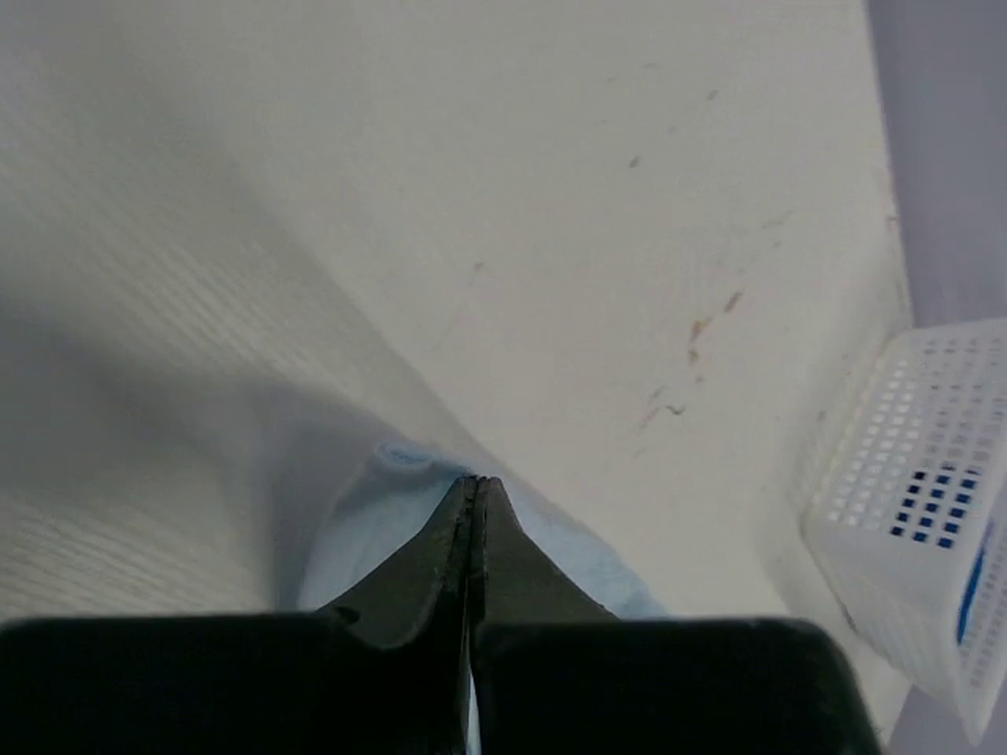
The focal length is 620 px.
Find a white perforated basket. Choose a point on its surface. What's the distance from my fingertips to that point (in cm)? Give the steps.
Where the fingertips would meet: pixel (479, 484), depth ≈ 14.8 cm
White perforated basket: pixel (907, 518), depth ≈ 38.4 cm
Ahead = object depth - fingertip depth = 38.4 - 14.8 = 23.6 cm
Right of the fingertips ≈ 25.7 cm
Down from the fingertips ≈ 6.1 cm
Total distance = √(ahead² + right² + down²) = √(23.6² + 25.7² + 6.1²) = 35.4 cm
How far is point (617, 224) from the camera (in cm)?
24.9
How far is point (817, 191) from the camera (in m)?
0.359
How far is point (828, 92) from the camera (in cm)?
34.5
